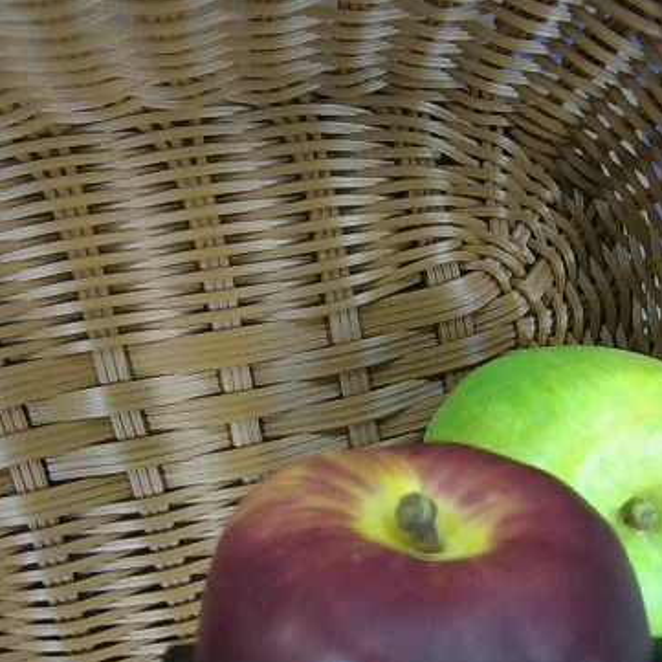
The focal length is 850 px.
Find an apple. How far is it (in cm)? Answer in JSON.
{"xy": [420, 633], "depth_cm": 11.9}
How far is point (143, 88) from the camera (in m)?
0.23
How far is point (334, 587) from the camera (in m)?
0.12
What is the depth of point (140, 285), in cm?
24.0
